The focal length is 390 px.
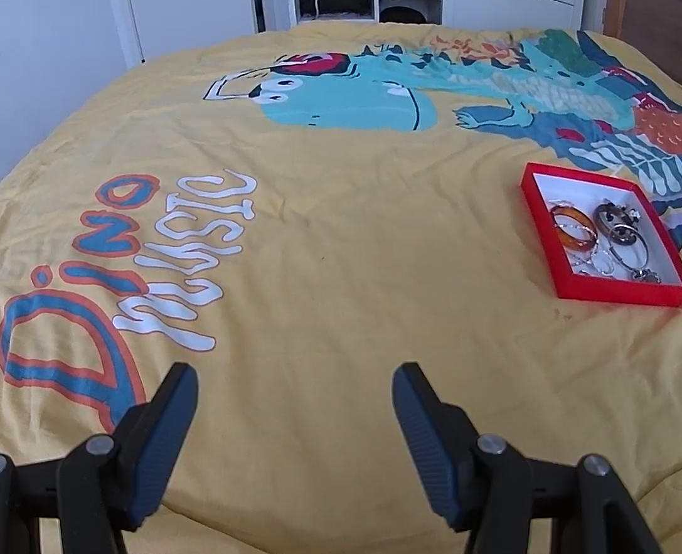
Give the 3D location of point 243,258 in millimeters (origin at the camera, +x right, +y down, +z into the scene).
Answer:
(-101, -20, 392)

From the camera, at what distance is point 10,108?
1065 millimetres

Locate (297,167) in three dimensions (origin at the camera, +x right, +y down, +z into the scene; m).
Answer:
(-0.058, -0.151, 0.513)

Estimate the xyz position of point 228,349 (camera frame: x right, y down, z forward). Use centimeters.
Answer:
(-9.4, 6.2, 31.3)

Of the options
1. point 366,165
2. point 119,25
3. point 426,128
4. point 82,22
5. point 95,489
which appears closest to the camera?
point 95,489

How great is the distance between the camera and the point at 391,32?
3.462ft

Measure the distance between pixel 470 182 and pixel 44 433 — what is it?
1.822ft

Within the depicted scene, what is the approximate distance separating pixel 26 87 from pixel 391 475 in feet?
6.372

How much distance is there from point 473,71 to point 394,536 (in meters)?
0.947

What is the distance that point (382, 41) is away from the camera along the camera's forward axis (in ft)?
3.177

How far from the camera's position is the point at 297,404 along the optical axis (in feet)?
0.929

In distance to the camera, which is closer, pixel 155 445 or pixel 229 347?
pixel 155 445

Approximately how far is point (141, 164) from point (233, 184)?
0.613 ft

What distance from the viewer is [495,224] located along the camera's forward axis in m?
0.437

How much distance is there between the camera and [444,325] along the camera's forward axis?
0.339m

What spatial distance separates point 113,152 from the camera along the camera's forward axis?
0.571 m

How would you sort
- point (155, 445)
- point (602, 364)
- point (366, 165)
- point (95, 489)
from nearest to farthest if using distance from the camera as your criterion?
1. point (95, 489)
2. point (155, 445)
3. point (602, 364)
4. point (366, 165)

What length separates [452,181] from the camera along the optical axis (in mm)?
491

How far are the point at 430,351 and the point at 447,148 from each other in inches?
13.87

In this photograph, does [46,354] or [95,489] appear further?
[46,354]

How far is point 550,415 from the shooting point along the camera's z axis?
0.897 feet

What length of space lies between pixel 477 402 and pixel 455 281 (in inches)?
5.23
